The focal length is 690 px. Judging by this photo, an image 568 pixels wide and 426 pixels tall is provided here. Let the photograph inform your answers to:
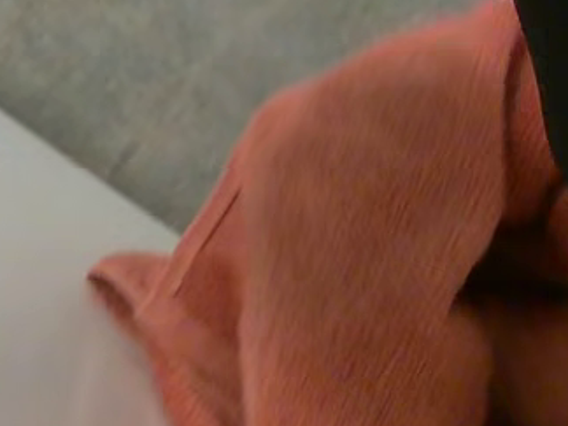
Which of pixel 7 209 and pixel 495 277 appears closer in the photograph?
pixel 495 277

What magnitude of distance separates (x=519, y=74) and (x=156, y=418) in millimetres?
194

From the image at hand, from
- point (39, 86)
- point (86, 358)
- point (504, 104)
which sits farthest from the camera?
point (39, 86)

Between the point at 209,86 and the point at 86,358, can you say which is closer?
the point at 86,358

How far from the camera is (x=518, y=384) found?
0.644ft

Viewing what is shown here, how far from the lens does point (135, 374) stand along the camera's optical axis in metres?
0.30

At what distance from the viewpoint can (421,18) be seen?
469 millimetres

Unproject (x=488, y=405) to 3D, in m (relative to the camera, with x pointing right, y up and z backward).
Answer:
(0.056, -0.053, -0.202)

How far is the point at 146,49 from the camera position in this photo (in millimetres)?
447

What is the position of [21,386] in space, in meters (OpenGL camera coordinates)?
(-0.095, -0.063, -0.248)

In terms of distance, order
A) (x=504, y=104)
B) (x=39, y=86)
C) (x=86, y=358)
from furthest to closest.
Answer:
(x=39, y=86) > (x=86, y=358) > (x=504, y=104)

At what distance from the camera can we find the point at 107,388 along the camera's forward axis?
0.28 meters

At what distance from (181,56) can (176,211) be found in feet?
0.36

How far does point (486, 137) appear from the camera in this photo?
0.19 m

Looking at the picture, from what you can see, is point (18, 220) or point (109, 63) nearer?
point (18, 220)

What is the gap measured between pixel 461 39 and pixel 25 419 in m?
0.19

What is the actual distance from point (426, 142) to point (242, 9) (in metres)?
0.29

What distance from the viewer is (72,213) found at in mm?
388

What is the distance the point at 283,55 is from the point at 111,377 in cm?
25.8

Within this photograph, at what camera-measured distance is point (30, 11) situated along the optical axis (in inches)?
16.81

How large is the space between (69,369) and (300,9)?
0.28 metres

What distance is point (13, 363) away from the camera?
25.5cm

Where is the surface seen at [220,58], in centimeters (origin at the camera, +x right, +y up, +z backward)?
(-4.3, 10.5, -45.7)
